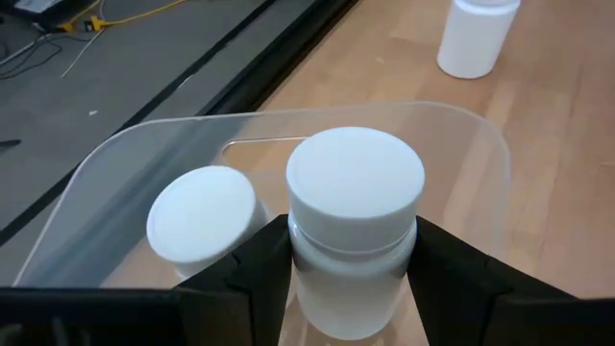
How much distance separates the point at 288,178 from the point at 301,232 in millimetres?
17

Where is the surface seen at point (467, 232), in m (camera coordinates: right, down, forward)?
(0.081, 0.029, 0.159)

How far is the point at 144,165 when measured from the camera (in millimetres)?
114

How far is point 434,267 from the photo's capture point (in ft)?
0.259

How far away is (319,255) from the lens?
0.272 ft

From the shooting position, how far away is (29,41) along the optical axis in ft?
6.571

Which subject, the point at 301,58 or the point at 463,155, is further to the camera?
the point at 301,58

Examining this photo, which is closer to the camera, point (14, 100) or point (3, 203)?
point (3, 203)

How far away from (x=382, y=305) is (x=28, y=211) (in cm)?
160.0

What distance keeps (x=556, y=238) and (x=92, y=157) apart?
204 mm

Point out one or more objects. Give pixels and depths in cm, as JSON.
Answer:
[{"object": "basket", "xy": [480, 144], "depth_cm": 19.0}, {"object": "table", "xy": [567, 115], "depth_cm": 19.6}, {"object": "pill bottle", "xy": [356, 226], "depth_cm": 7.1}]

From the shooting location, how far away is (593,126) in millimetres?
189

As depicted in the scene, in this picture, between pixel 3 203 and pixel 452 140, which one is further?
pixel 3 203

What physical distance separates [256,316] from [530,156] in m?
0.188

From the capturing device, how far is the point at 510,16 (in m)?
0.191

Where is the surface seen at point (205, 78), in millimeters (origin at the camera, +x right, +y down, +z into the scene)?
(-540, -501, 1589)

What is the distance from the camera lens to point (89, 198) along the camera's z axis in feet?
0.329

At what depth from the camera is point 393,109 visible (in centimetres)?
21.6
